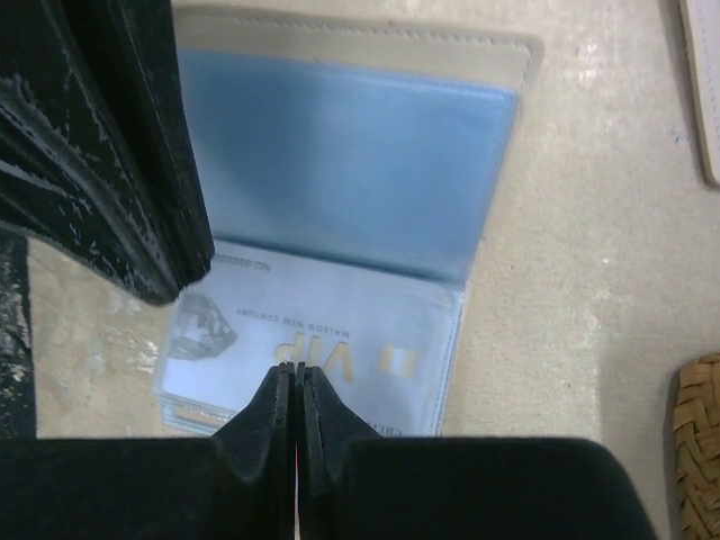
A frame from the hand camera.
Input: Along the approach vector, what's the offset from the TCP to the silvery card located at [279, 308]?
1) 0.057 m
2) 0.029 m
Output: 2
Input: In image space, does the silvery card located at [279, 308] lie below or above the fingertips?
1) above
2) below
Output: 1
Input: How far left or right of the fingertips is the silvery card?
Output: 0.005 m to the left
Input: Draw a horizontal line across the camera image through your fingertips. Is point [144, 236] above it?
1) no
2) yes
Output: 2
